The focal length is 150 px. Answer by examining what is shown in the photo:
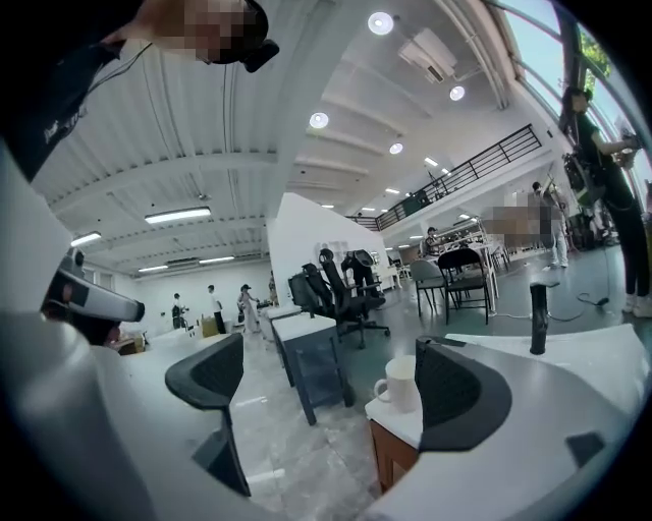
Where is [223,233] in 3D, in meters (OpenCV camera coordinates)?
(-2.738, -0.763, 3.595)

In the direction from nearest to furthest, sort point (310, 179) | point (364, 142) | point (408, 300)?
point (408, 300) < point (364, 142) < point (310, 179)

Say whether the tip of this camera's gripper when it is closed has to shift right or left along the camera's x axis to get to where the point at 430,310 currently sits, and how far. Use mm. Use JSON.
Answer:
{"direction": "right", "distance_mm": 1502}

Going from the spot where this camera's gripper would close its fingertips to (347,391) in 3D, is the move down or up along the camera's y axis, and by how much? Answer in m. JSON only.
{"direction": "down", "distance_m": 0.945}

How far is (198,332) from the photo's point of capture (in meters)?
2.932

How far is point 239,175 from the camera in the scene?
192.1 centimetres

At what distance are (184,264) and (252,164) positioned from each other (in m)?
4.862

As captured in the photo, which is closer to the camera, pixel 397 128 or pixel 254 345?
pixel 254 345

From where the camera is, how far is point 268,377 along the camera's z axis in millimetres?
1634

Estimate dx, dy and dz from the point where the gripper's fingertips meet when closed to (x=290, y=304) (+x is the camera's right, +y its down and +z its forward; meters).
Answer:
(-0.573, 0.623, 2.264)

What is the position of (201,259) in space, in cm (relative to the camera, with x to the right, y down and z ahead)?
(-425.0, -8.1, 435.6)

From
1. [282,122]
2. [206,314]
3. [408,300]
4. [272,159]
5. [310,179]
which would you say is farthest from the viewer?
[310,179]

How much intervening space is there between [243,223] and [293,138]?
239.3 centimetres

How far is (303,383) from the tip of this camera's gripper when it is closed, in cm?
110.4

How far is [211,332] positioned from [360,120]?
28.038 ft

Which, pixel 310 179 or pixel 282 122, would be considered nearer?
pixel 282 122

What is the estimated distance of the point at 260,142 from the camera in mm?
1511

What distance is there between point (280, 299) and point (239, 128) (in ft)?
8.913

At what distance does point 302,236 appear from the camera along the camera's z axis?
3827 millimetres

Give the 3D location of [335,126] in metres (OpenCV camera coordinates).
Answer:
(0.288, -4.728, 4.342)

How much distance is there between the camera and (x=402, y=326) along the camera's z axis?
176.1 cm

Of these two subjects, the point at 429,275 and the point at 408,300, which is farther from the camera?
the point at 408,300

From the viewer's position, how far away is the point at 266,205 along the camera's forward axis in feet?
8.867

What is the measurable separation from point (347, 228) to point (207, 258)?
15.661ft

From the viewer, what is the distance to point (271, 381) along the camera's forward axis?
152.3 cm

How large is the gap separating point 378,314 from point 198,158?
347.7 cm

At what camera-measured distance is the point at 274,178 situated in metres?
1.939
